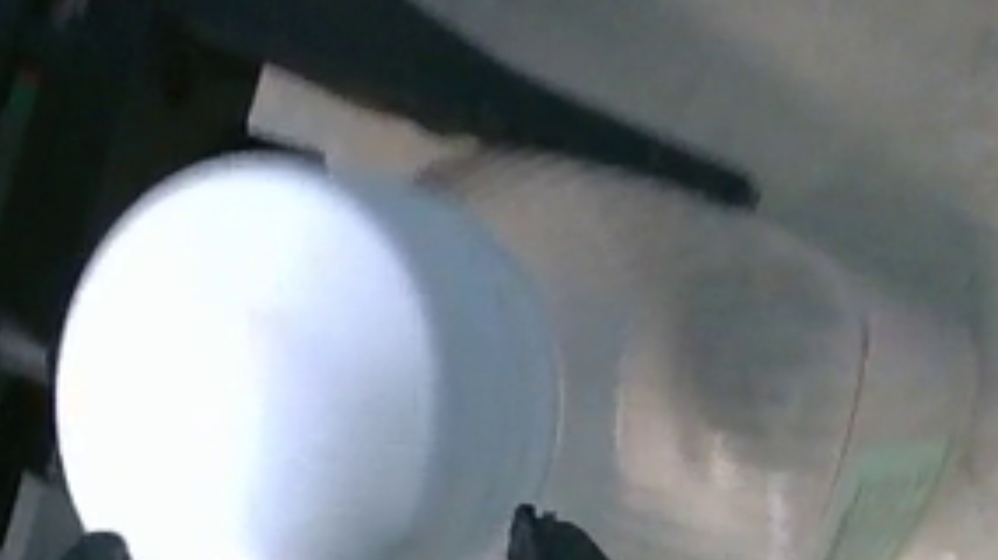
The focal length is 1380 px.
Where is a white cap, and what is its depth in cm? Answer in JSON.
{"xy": [309, 383], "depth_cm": 10.8}
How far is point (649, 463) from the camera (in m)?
0.166
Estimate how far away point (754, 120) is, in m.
0.297
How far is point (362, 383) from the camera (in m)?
0.106
